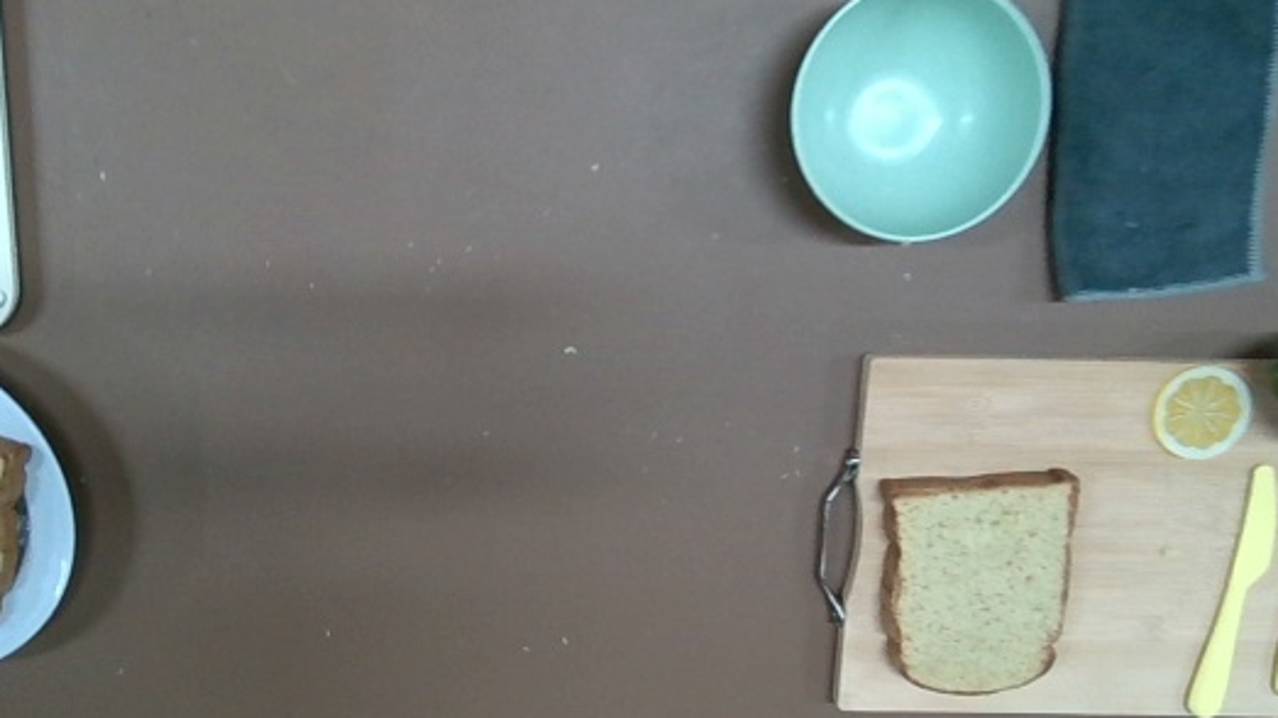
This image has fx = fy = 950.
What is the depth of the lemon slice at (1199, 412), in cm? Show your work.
Actual span ≈ 5.8 cm
Edge pixels: (1154, 412), (1252, 412)
Apparent span = 1252 - 1154 = 98 px
Depth = focal length * actual span / apparent span = 950 * 5.8 / 98 = 56.2 cm
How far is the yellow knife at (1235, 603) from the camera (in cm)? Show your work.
Actual span ≈ 16.8 cm
Edge pixels: (1202, 717), (1274, 471)
Apparent span = sqrt((1274 - 1202)^2 + (717 - 471)^2) = 256 px
Depth = focal length * actual span / apparent span = 950 * 16.8 / 256 = 62.3 cm
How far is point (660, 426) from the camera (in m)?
0.584
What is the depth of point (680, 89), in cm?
53.4
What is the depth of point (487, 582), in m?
0.610
